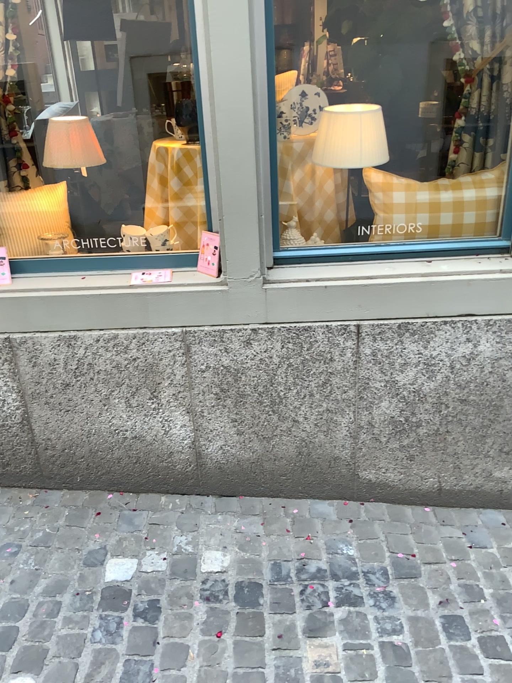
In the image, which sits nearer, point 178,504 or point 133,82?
point 178,504

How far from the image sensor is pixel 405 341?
6.63 ft

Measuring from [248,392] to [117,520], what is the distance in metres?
0.69

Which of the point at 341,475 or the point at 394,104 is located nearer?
the point at 341,475

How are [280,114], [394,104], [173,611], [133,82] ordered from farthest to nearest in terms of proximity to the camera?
[133,82] > [394,104] > [280,114] > [173,611]

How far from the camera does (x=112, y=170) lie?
3.45m

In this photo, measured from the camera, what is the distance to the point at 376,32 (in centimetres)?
299

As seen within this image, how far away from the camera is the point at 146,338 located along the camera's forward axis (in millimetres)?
2029

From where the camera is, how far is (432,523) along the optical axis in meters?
2.18

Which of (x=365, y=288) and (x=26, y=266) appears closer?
(x=365, y=288)

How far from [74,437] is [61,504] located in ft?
0.85

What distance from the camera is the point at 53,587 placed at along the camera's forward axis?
1839 millimetres

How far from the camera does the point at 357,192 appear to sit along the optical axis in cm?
246

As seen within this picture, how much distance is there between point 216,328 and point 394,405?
28.7 inches

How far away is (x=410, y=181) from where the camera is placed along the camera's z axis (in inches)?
83.3

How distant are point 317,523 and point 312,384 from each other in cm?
54

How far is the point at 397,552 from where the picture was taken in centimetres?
204

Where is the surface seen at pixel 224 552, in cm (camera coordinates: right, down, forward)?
(-11, 77, 201)

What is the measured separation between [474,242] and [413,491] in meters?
1.00

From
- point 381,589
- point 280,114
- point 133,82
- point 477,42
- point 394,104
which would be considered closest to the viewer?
point 381,589

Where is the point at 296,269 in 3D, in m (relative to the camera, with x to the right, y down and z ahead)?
(0.15, -0.23, 2.00)

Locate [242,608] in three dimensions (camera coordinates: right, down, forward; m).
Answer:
(-0.04, 0.87, 1.79)

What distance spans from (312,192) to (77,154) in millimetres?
901
